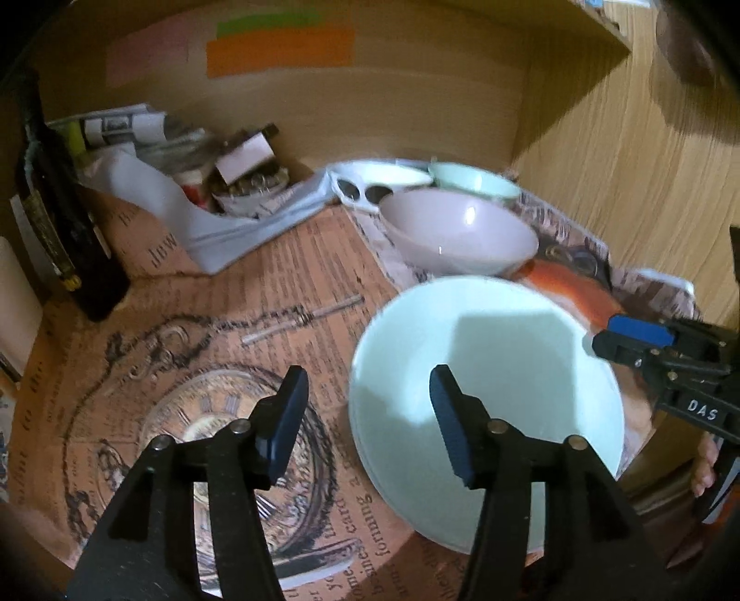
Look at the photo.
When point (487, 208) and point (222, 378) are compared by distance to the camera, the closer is point (222, 378).
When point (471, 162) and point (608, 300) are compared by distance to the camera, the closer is point (608, 300).
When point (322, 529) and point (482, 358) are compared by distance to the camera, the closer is point (322, 529).
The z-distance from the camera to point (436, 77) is 33.6 centimeters.
